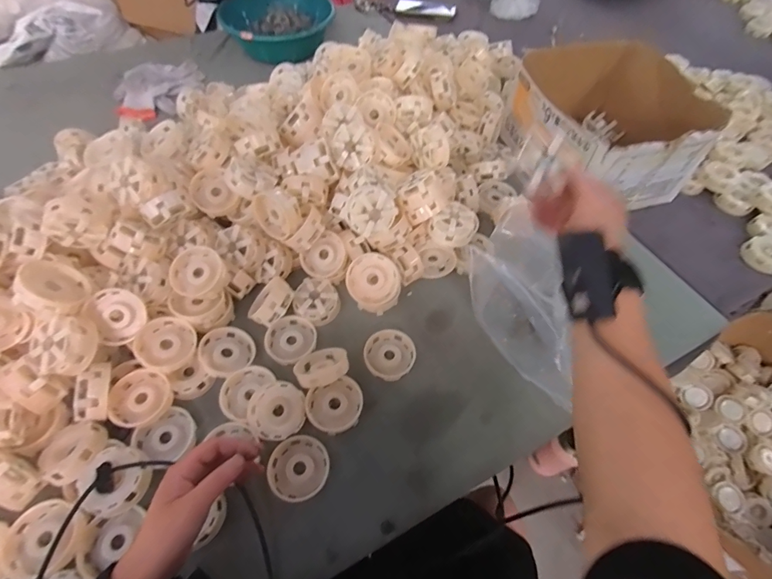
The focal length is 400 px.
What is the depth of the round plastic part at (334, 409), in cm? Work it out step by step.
Opposite edges: (307, 418), (363, 395)
True size ≈ 7.4 cm
Size in pixels = sqrt((363 - 307)^2 + (418 - 395)^2) = 61 px
Depth = focal length * true size / size in pixels = 400 * 7.4 / 61 = 48.5 cm
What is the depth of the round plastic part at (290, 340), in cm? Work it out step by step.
Opposite edges: (264, 339), (317, 339)
True size ≈ 7.4 cm
Size in pixels = 317 - 264 = 53 px
Depth = focal length * true size / size in pixels = 400 * 7.4 / 53 = 55.8 cm
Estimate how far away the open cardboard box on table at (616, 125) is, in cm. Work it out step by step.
Opposite edges: (522, 60), (705, 157)
True size ≈ 36.2 cm
Size in pixels = sqrt((705 - 522)^2 + (157 - 60)^2) = 207 px
Depth = focal length * true size / size in pixels = 400 * 36.2 / 207 = 70.0 cm
